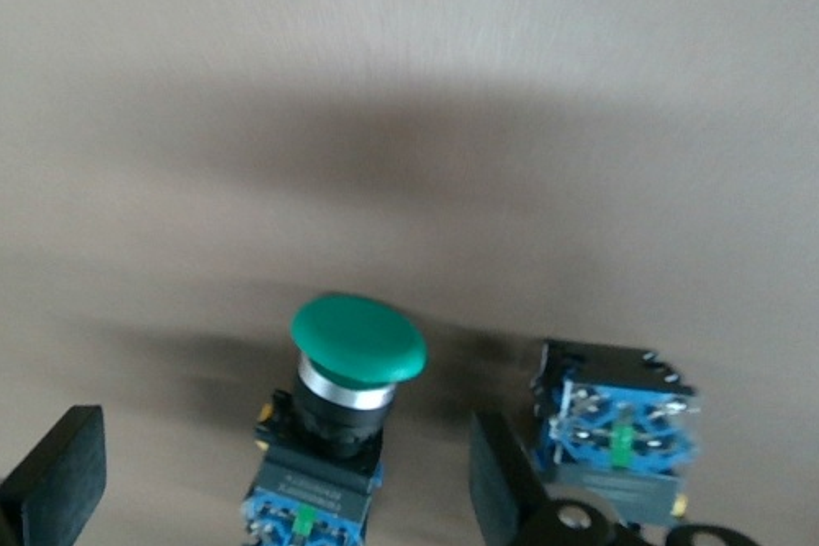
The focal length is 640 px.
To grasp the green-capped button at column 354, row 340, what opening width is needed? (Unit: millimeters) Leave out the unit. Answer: 36
